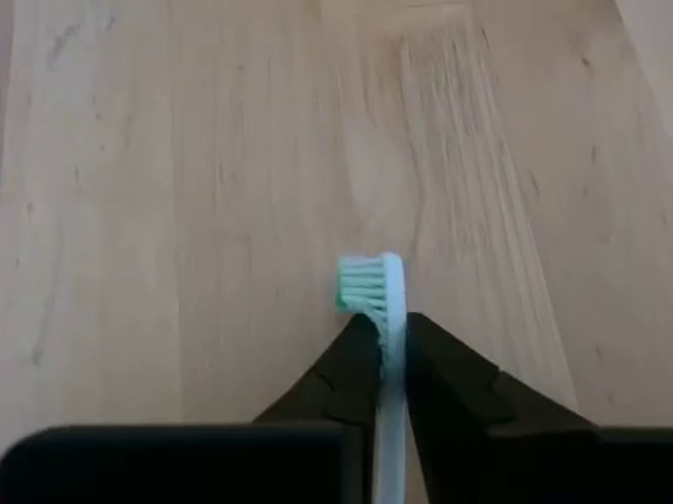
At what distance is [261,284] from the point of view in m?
0.13

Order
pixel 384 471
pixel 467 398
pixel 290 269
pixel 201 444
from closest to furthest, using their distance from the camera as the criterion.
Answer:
1. pixel 201 444
2. pixel 467 398
3. pixel 384 471
4. pixel 290 269

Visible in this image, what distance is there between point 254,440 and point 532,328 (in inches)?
4.02

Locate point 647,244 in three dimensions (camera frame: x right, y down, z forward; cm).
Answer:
(8.6, -0.2, 12.4)

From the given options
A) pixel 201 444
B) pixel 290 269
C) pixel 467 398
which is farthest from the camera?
pixel 290 269

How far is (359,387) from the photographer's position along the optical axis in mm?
68

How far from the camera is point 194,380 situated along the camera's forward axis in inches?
4.83

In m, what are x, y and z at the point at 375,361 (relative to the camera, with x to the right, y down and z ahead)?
(0.007, 0.019, 0.078)

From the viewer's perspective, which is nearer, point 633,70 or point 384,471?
point 384,471

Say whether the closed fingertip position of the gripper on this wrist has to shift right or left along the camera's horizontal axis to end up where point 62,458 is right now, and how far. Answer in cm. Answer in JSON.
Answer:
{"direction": "left", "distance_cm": 3.3}

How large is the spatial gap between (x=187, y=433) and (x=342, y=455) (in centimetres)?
1.2

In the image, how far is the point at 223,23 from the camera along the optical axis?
14.7cm

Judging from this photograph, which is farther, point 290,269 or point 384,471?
point 290,269

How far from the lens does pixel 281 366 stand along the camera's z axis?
4.83 inches

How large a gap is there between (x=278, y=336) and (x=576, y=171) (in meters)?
0.10

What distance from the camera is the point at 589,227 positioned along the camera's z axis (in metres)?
0.12

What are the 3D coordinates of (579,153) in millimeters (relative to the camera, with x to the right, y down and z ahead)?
(71, -29, 130)

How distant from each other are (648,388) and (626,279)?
0.03 m

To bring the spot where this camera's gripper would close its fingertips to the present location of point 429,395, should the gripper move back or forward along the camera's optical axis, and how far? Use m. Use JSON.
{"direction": "back", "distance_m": 0.030}

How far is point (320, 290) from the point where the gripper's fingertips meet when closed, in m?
0.03

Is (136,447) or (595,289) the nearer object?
(136,447)

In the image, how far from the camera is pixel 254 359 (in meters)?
0.12

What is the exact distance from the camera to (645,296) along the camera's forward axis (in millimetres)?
121

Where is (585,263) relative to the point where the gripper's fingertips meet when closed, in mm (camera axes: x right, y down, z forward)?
(56, -16, 13)

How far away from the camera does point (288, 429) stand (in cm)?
3.5

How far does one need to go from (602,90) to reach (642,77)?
0.54 inches

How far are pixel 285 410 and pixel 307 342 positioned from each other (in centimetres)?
6.3
